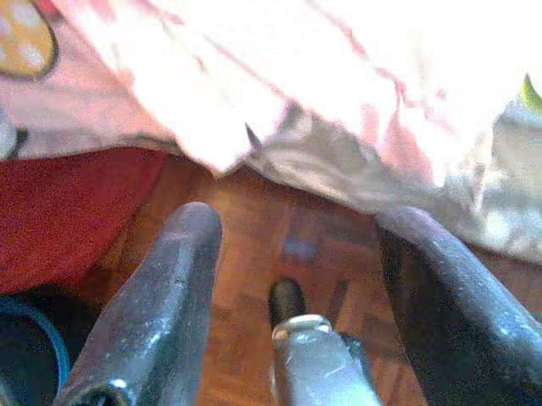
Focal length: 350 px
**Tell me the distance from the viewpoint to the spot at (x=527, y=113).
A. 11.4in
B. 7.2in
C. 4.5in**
A

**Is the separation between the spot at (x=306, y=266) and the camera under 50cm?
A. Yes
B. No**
B

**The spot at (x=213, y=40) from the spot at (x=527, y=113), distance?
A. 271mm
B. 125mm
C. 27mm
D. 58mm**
A

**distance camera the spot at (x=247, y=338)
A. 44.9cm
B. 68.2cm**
B

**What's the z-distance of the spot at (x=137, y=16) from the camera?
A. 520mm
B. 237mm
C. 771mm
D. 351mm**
B

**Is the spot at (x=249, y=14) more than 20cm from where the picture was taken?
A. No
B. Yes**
B

